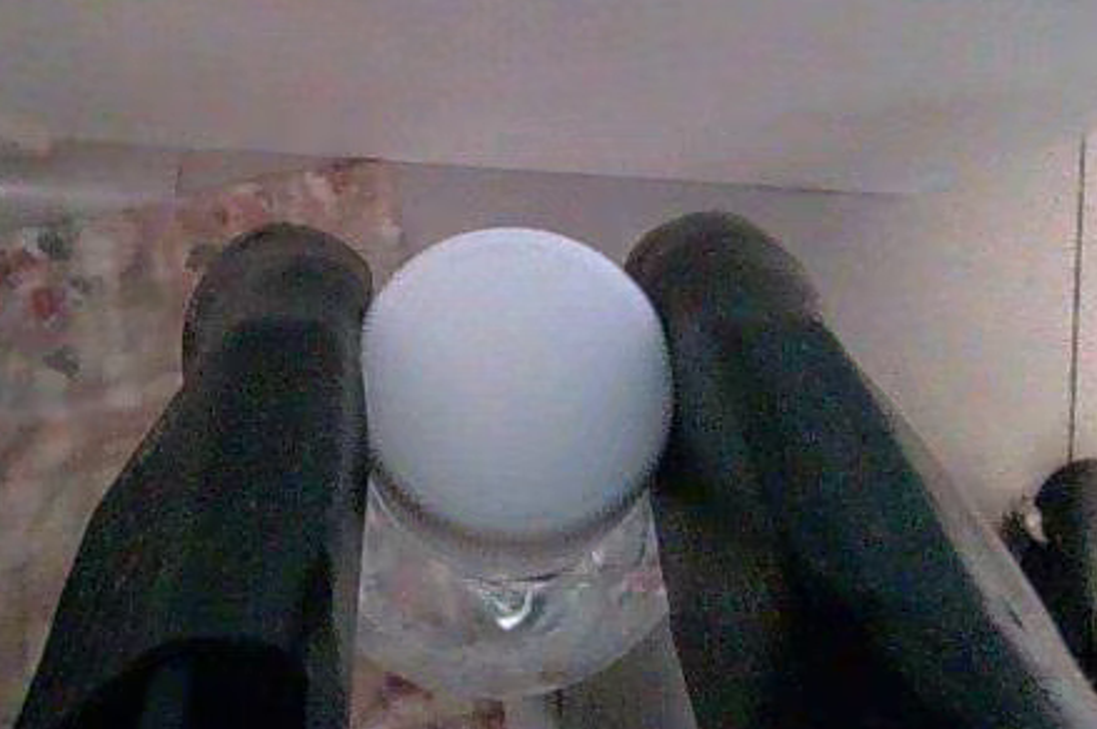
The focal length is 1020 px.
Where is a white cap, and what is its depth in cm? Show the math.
Location: (513, 350)
Endpoints: (501, 231), (534, 541)
Apparent size = √((534 - 501)² + (541 - 231)²) = 312 px
True size ≈ 2.6 cm
Depth = focal length · true size / apparent size = 1020 · 2.6 / 312 = 8.5 cm
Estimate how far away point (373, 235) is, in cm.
64.5
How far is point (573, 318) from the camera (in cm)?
8.3
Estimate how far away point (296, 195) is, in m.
0.652
